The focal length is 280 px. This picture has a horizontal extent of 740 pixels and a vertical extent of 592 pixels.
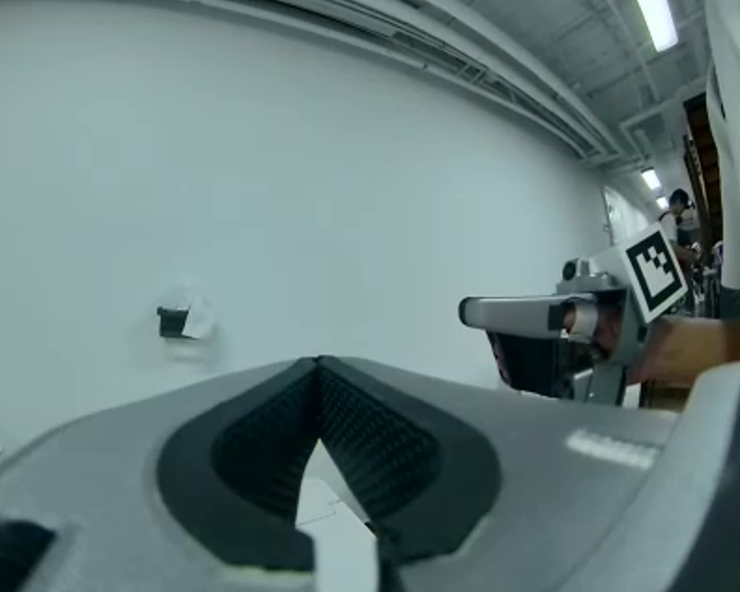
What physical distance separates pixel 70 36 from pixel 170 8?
1.694 ft

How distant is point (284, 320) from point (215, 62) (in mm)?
1173

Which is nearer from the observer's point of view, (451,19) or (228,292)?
(228,292)

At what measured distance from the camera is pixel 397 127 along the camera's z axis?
53.58 inches

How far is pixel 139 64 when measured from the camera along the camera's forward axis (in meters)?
0.645

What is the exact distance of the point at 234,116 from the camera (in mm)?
897

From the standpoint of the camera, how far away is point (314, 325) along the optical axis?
3.610ft

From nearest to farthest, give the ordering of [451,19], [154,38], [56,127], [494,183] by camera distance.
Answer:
1. [56,127]
2. [154,38]
3. [451,19]
4. [494,183]

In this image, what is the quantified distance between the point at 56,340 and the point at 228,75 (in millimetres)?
1268

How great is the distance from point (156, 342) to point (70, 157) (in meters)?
0.761

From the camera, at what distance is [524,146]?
214.1 cm

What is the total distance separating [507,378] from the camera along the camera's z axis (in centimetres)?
28.5

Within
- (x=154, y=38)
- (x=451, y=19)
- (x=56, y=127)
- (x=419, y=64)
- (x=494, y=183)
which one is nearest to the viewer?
(x=56, y=127)

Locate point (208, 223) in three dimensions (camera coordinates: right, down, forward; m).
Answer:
(-0.573, -0.245, 0.872)

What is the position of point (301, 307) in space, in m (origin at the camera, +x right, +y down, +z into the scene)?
(-0.257, 0.048, 1.071)

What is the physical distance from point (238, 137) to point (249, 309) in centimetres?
69.1

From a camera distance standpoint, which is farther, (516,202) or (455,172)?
(516,202)

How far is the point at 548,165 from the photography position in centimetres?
238.3

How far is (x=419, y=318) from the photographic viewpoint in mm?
1391

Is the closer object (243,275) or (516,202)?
(243,275)

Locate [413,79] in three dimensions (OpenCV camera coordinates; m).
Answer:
(0.345, -1.332, 1.469)

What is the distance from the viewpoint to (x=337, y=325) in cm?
115.1

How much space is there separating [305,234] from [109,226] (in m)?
0.739
